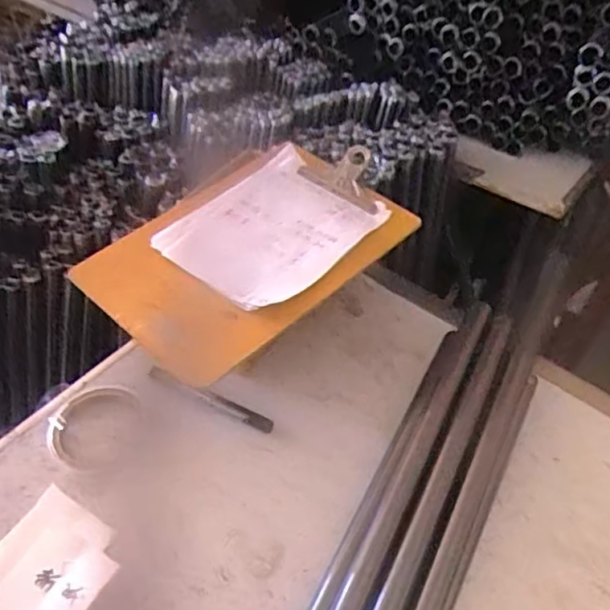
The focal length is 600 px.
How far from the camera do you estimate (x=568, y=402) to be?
593mm

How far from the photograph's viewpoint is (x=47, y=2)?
3.938ft

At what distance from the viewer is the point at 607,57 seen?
28.76 inches

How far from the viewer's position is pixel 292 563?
0.481 m

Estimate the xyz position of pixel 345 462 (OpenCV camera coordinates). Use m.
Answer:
(0.038, 0.150, 0.552)

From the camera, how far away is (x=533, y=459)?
0.550m

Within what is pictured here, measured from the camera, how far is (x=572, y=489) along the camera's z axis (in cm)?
53.1

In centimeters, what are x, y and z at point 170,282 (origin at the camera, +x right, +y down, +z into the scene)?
(-12.0, -1.8, 54.3)

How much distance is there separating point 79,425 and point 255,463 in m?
0.171

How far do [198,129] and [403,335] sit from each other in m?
0.482

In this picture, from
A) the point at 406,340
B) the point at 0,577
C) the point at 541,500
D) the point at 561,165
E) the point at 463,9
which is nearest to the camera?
the point at 0,577

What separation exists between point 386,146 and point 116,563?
611mm

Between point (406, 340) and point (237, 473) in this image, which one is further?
point (406, 340)

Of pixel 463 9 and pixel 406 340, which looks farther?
pixel 463 9

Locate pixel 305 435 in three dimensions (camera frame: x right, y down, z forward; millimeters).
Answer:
(1, 129, 576)

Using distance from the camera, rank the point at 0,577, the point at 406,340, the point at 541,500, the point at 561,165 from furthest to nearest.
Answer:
the point at 561,165 → the point at 406,340 → the point at 541,500 → the point at 0,577

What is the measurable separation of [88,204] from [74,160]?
0.081m

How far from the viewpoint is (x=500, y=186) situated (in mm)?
865

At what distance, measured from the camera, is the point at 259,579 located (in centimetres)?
47.4

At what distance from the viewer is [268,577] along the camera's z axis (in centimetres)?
47.5

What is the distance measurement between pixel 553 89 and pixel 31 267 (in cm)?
71.9

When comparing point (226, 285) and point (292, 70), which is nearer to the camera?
point (226, 285)

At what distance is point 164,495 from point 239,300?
19.1 centimetres
